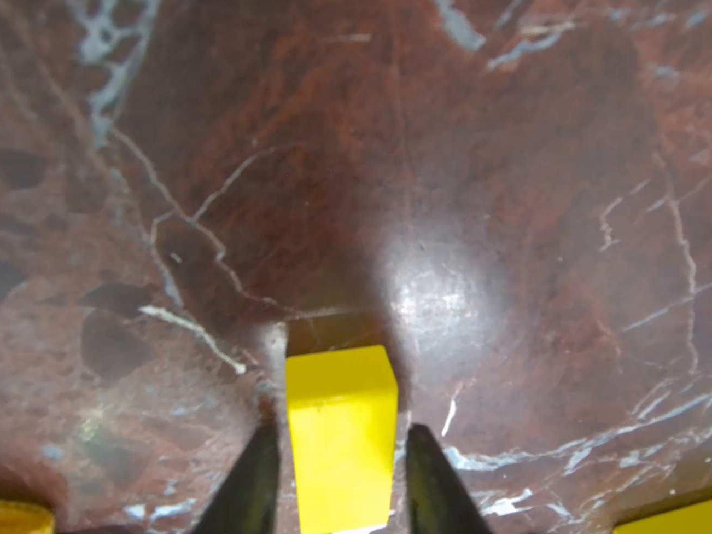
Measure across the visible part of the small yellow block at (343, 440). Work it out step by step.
Physical size ≈ 2.4 cm
Edge pixels: (292, 446), (395, 435)
Apparent size = √((395 − 292)² + (446 − 435)²) = 104 px
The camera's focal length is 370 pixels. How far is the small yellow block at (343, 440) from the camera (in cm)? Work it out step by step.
Depth = focal length × physical size / apparent size = 370 × 2.4 / 104 = 8.5 cm
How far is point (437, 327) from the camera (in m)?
0.090
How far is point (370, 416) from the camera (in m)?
0.081
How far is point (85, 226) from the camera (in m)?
0.068
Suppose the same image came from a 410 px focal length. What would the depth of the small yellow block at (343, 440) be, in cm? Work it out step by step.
Depth = focal length × physical size / apparent size = 410 × 2.4 / 104 = 9.5 cm
